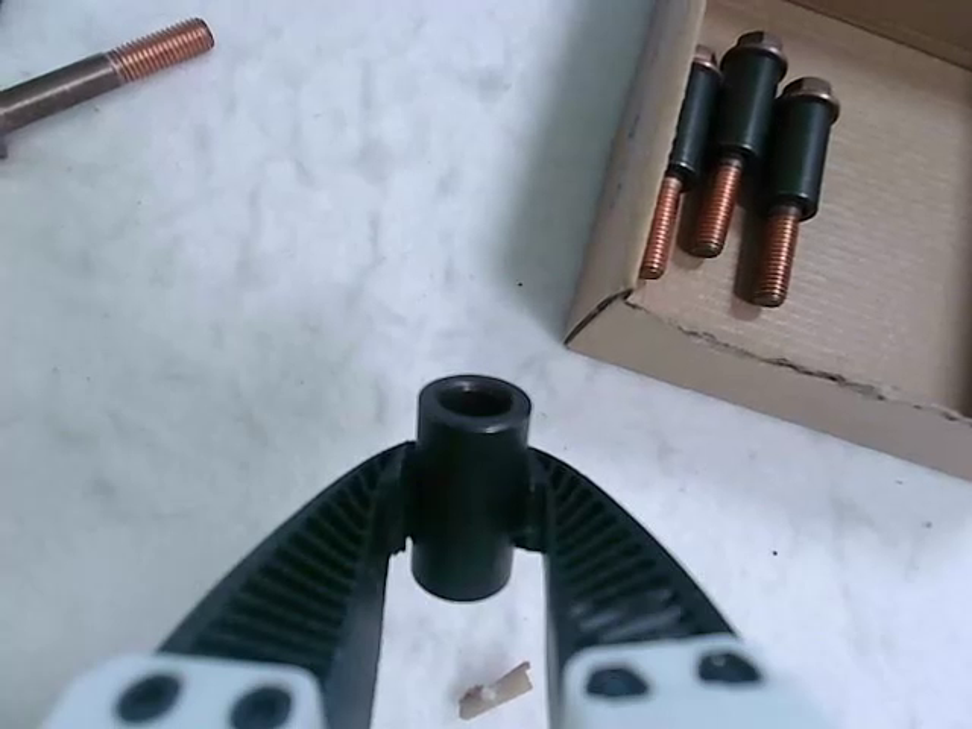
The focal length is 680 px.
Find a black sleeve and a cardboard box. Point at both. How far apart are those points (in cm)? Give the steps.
Black sleeve: at (473, 503), depth ≈ 12.0 cm
Cardboard box: at (615, 258), depth ≈ 16.6 cm
Difference in the image plane ≈ 6.0 cm
Depth difference = 16.6 − 12.0 = 4.6 cm
Straight-line distance = √(difference in the image plane² + depth difference²) = √(6.0² + 4.6²) = 7.6 cm
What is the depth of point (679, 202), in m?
0.211
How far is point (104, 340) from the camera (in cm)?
18.2
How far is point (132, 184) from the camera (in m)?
0.194
